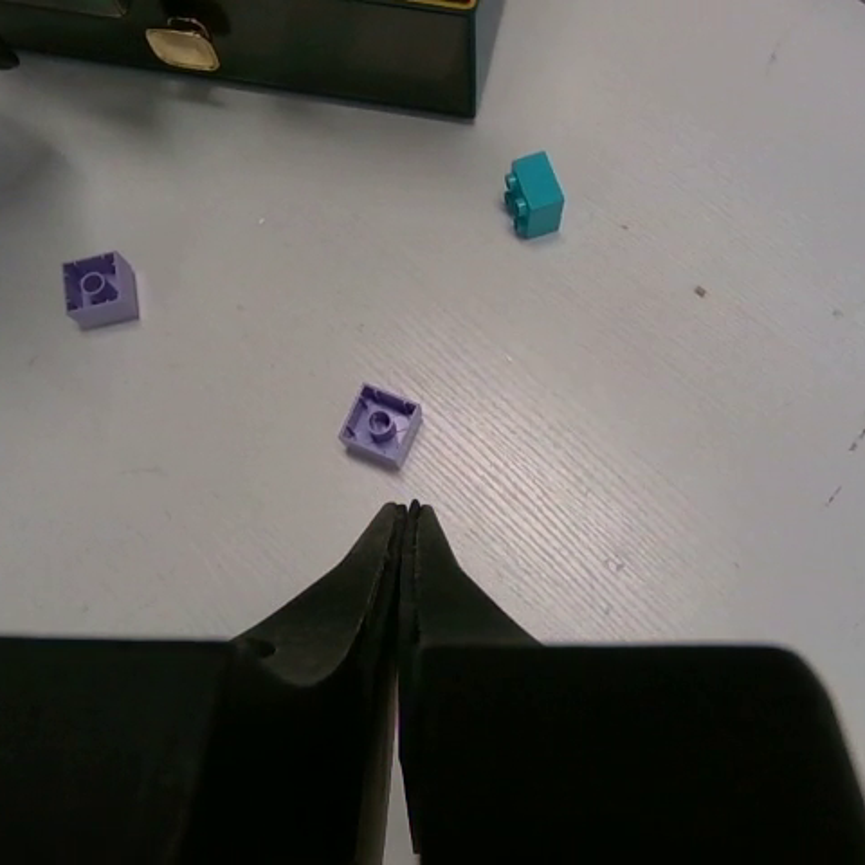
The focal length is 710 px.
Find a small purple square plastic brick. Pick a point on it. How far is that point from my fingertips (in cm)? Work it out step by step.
Where the fingertips would meet: pixel (408, 521), depth ≈ 14.9 cm
Small purple square plastic brick: pixel (384, 422), depth ≈ 36.9 cm
Forward = object depth - fingertip depth = 36.9 - 14.9 = 22.0 cm
Right of the fingertips ≈ -2.2 cm
Down from the fingertips ≈ -2.7 cm
Distance = sqrt(forward^2 + right^2 + down^2) = sqrt(22.0^2 + (-2.2)^2 + (-2.7)^2) = 22.3 cm
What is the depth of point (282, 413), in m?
0.383
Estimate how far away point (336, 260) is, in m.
0.403
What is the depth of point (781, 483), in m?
0.360
